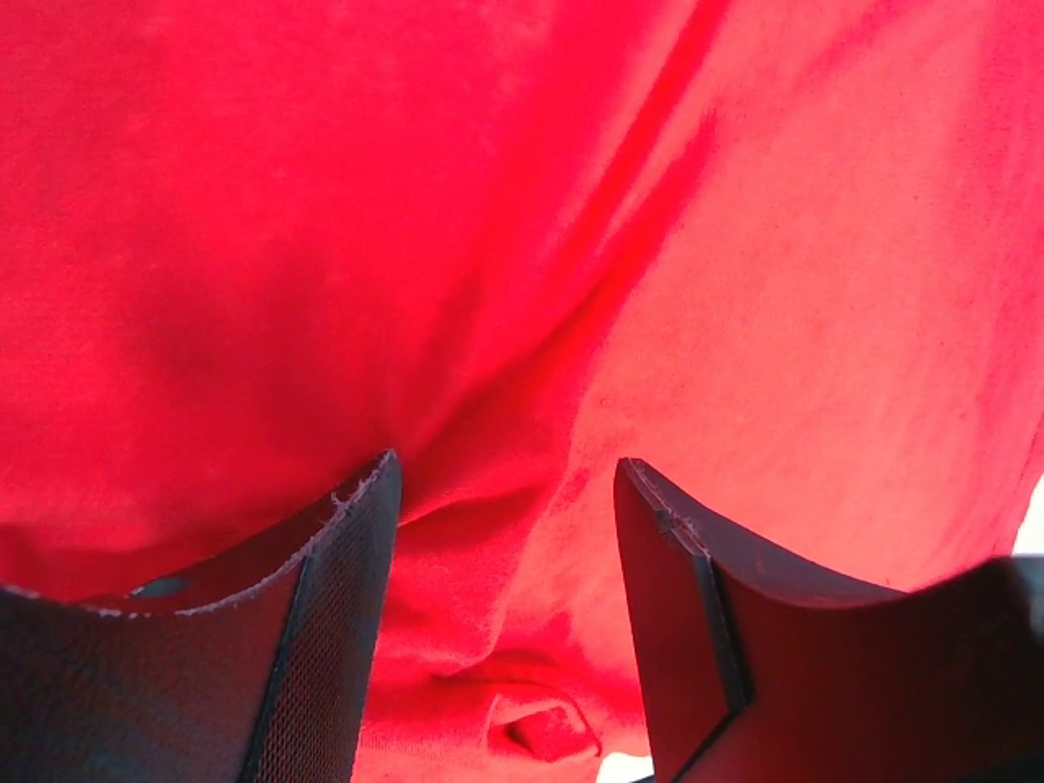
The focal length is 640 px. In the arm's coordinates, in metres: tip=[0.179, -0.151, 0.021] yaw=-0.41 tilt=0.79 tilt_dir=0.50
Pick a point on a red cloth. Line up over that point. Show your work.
Red cloth: at (519, 243)
Where the gripper would land: (506, 471)
Gap right in the image ≈ 0.005 m
Gap up in the image ≈ 0.051 m
Image right, in the arm's axes = (cos(yaw), sin(yaw)) = (cos(-0.41), sin(-0.41)) = (0.917, -0.399)
Image up, in the arm's axes = (-sin(yaw), cos(yaw)) = (0.399, 0.917)
Move = gap right * image right + gap up * image up = 0.005 * (0.917, -0.399) + 0.051 * (0.399, 0.917) = (0.025, 0.045) m
Target = tip + move = (0.179, -0.151) + (0.025, 0.045) = (0.204, -0.106) m
Distance to move = sqrt(0.025^2 + 0.045^2) = 0.051 m
Lined up before the move (within 0.02 m)? 0.051 >= 0.02, so no
